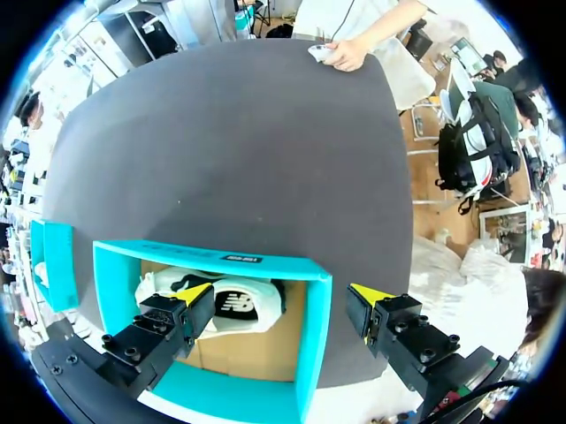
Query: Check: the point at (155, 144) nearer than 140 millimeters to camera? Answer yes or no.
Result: no
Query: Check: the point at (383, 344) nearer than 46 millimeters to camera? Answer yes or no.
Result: no
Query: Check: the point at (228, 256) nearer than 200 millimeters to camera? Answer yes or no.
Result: no
